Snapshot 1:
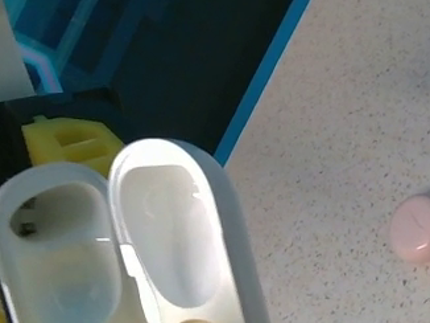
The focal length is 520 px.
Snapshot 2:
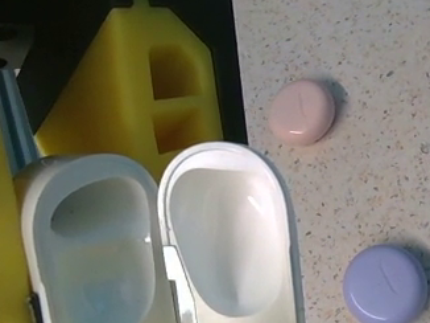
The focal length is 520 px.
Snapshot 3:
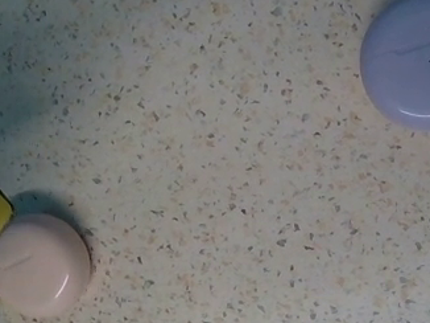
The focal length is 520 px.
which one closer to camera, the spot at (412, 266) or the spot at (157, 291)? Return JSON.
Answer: {"result": "spot at (412, 266)"}
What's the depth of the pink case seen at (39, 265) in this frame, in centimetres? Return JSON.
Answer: {"result_cm": 25.8}
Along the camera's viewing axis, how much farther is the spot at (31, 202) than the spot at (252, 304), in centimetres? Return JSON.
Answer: {"result_cm": 4.2}
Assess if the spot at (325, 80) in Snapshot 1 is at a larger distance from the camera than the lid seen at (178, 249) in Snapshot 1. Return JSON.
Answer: {"result": true}
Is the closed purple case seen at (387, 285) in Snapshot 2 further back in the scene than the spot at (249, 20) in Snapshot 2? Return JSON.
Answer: {"result": false}
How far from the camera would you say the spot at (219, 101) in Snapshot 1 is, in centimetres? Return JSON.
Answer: {"result_cm": 76.5}
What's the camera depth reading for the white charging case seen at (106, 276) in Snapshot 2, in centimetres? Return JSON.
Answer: {"result_cm": 8.7}
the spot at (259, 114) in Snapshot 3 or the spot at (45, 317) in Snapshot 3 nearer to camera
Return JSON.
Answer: {"result": "spot at (259, 114) in Snapshot 3"}
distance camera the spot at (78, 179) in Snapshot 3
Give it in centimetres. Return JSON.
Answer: {"result_cm": 25.8}
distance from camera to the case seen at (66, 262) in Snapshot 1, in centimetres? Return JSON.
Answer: {"result_cm": 9.8}
